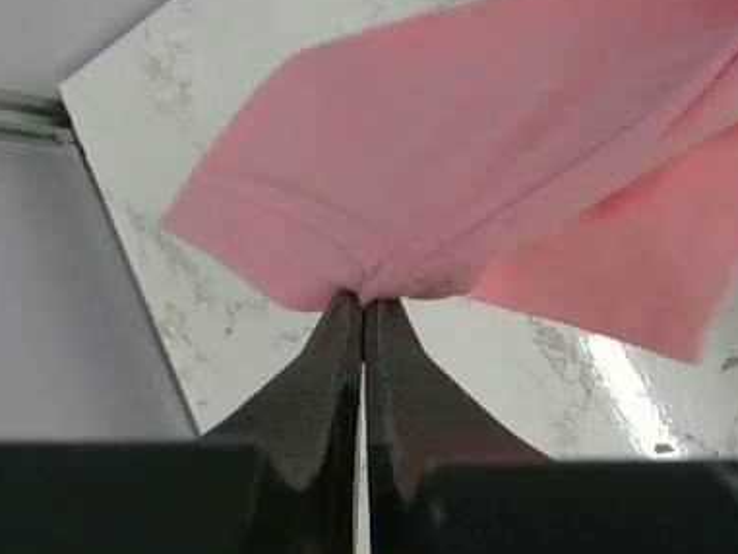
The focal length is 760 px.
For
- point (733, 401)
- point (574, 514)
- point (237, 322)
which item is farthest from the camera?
point (237, 322)

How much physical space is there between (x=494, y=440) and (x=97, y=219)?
593mm

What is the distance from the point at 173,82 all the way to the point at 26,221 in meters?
0.157

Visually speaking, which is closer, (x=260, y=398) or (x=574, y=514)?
(x=574, y=514)

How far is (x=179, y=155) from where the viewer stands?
0.558m

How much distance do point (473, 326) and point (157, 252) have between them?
24.5 centimetres

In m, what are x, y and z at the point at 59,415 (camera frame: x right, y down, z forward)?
(-0.213, 0.095, 0.533)

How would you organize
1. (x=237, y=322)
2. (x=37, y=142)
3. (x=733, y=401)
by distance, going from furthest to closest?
(x=37, y=142)
(x=237, y=322)
(x=733, y=401)

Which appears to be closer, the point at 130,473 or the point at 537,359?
the point at 130,473

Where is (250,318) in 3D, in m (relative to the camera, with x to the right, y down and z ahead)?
(-0.083, 0.028, 0.542)

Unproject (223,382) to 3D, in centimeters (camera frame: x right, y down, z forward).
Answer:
(-10.4, 7.5, 55.5)

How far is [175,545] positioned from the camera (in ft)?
0.107

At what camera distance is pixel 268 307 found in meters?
0.536

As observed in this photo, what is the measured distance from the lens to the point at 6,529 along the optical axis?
3.3 cm

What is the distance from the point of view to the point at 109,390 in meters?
0.584

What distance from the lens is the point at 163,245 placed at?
567 mm

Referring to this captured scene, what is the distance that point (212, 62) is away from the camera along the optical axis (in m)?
0.541

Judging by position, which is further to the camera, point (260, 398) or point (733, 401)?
point (733, 401)

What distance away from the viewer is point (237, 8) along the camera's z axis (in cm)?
53.0

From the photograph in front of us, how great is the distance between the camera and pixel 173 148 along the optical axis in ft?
1.833

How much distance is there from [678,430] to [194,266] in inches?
13.39

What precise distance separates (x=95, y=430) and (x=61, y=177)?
21.7 centimetres

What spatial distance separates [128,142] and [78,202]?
90mm
